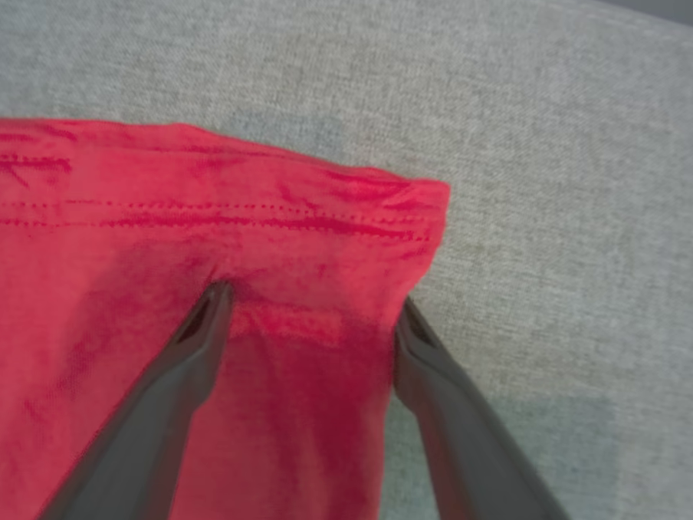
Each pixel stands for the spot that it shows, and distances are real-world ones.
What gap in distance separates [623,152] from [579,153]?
0.013 meters

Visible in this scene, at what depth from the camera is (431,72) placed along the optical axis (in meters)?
0.112

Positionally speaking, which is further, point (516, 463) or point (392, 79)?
point (392, 79)

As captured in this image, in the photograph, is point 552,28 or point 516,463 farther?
point 552,28

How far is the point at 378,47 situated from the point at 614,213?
82mm

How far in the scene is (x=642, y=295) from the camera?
0.115m

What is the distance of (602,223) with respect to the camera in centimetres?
11.5

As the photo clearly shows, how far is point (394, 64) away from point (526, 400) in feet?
0.335

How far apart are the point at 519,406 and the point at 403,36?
0.110m

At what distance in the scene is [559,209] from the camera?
114 mm

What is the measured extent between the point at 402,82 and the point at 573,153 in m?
0.053

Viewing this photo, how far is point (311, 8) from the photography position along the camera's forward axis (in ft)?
0.354

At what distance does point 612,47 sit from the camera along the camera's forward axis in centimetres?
11.6

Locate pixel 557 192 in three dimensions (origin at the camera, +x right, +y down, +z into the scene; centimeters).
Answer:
(5.9, -1.9, 11.4)

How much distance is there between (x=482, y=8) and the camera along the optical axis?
113mm

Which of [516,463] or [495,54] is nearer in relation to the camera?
[516,463]

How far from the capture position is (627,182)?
0.380ft

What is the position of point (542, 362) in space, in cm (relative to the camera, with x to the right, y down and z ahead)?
(5.4, 2.8, 11.2)

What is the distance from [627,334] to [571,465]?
0.040 metres

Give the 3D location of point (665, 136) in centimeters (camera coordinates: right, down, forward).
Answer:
(9.0, -3.5, 11.7)

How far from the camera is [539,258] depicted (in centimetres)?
11.3
